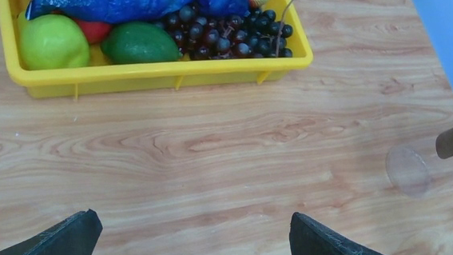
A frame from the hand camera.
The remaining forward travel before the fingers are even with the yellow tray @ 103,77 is twenty-three centimetres.
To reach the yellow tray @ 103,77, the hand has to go left.
